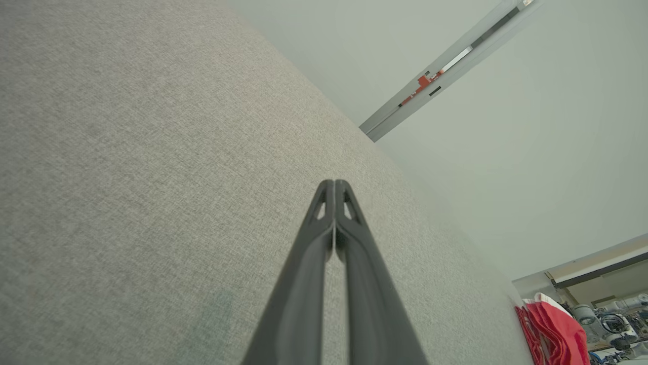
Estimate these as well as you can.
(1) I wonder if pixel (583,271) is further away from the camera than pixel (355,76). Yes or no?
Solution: Yes.
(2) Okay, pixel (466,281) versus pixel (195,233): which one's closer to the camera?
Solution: Pixel (195,233).
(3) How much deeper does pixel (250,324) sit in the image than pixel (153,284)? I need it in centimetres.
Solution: Around 2.1cm.
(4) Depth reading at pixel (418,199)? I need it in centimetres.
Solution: Around 44.3cm.
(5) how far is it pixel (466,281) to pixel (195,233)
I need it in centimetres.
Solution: Around 39.8cm.
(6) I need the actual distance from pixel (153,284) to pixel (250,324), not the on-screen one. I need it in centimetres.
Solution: Around 6.2cm.
